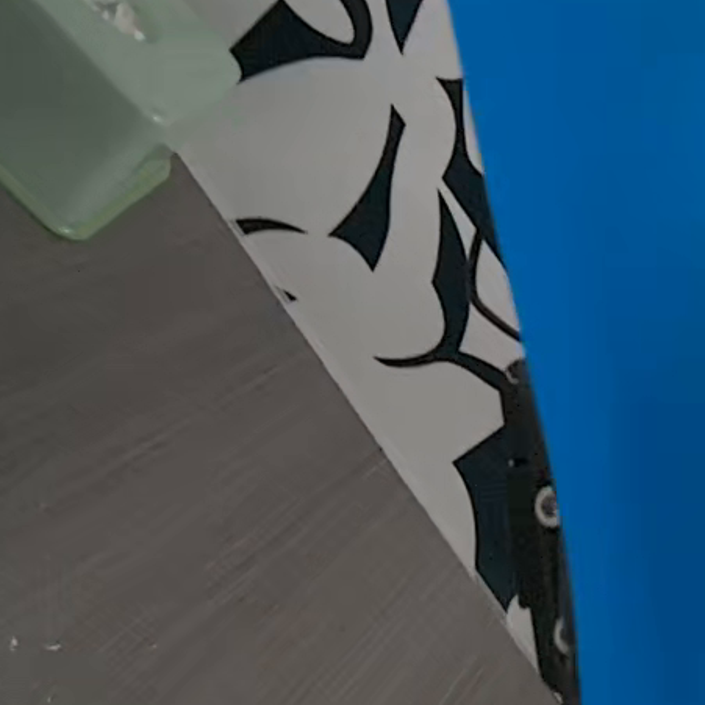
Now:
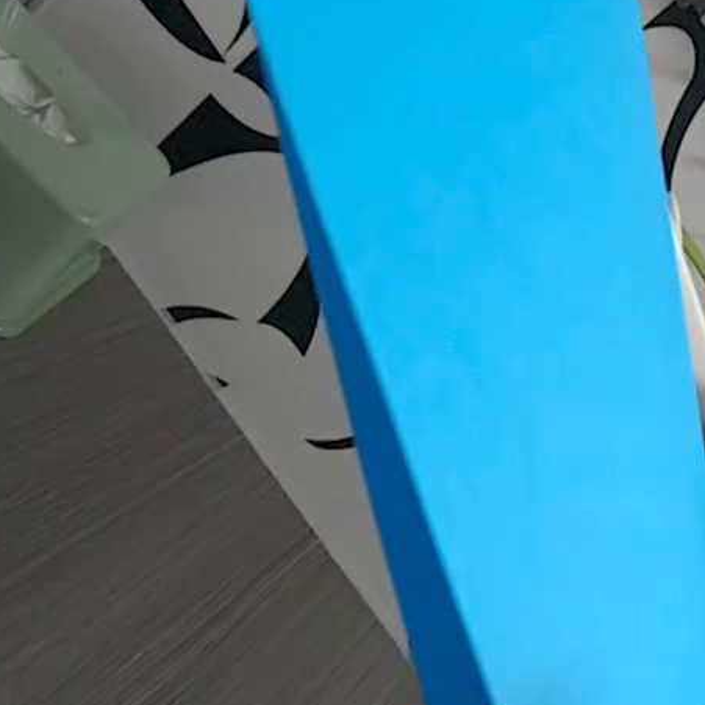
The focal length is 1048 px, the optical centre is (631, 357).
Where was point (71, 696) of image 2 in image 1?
[142, 603]
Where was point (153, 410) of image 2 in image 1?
[222, 320]
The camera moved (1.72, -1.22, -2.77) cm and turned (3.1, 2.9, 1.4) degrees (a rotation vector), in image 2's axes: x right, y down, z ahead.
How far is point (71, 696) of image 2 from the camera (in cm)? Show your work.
In image 1: (142, 603)
Lens distortion: small, but non-square pixels can throw off triangulation
Depth ~ 55.5 cm
